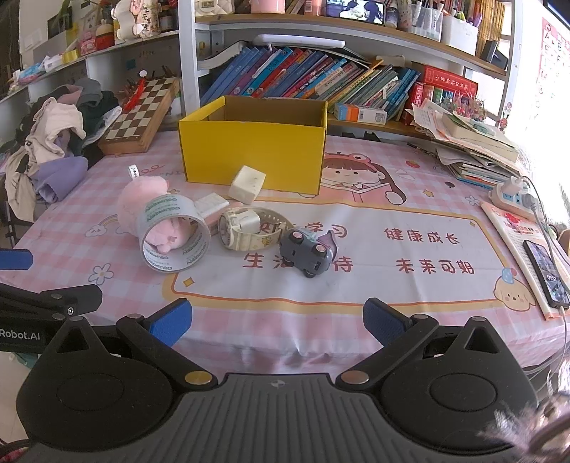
Next: the plush toy located at (142, 194) or the small white block located at (247, 221), which is closer to the camera?
Options: the plush toy | the small white block

the plush toy

Estimate the distance from the camera to the toy car located at (308, 251).
Options: 29 centimetres | 54 centimetres | 103 centimetres | 15 centimetres

29 centimetres

How far away does the yellow box located at (253, 157) sit from the point where this was shot?
Options: 23 centimetres | 41 centimetres | 13 centimetres

41 centimetres

Determine whether the spot at pixel (188, 294) is located at a distance greater than 60 centimetres from the camera.
Options: No | Yes

No

which is nearer, the cream cube located at (247, 184) or the spot at pixel (474, 113)
Options: the cream cube located at (247, 184) | the spot at pixel (474, 113)

the cream cube located at (247, 184)

Camera-to-tape roll located at (174, 237) range?
Options: 30 centimetres | 66 centimetres

30 centimetres

At what distance from the camera does the spot at pixel (203, 399) appear?
Options: 5 centimetres | 2 centimetres

5 centimetres

